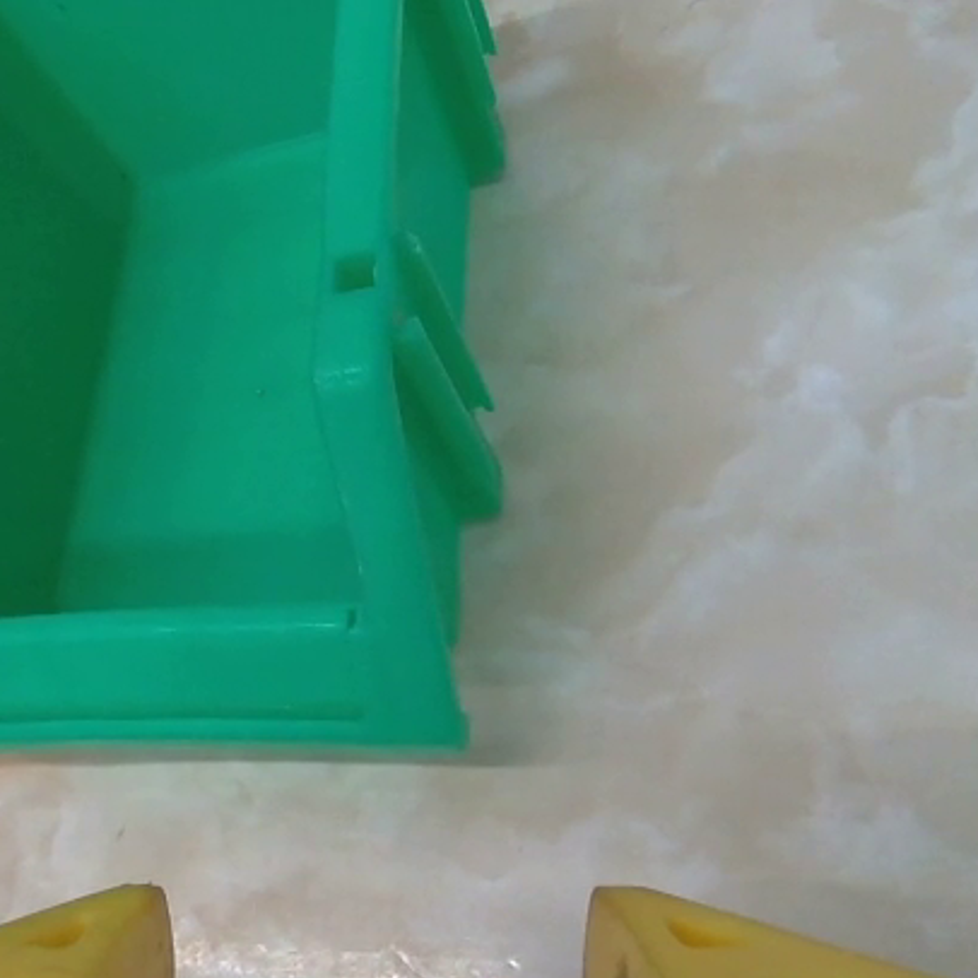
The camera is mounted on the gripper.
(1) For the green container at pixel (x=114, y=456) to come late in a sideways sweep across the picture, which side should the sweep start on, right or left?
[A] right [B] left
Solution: A
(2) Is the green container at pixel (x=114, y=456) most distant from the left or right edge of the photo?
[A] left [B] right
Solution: B
